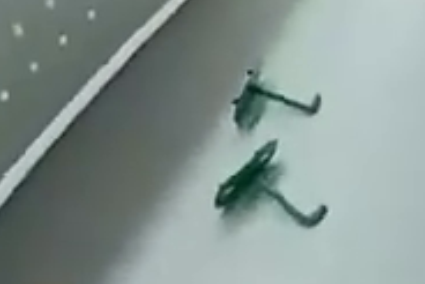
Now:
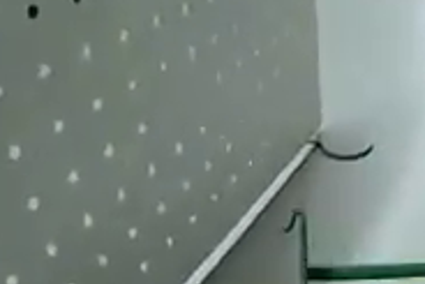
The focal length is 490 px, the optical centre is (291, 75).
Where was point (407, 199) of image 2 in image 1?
out of view
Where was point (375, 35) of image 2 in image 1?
out of view
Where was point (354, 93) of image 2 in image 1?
out of view
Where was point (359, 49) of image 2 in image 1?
out of view
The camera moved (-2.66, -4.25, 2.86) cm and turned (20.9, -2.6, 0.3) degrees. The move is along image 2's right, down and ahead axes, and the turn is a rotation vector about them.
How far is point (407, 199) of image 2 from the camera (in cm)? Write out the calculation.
In image 1: out of view, so can't triangulate
Depth ≈ 38.5 cm
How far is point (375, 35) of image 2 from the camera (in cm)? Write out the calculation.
In image 1: out of view, so can't triangulate
Depth ≈ 81.3 cm
